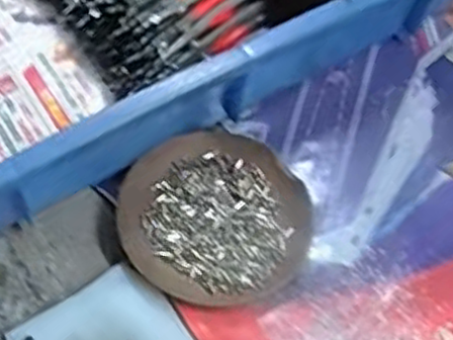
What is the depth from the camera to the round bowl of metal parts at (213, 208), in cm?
45.5
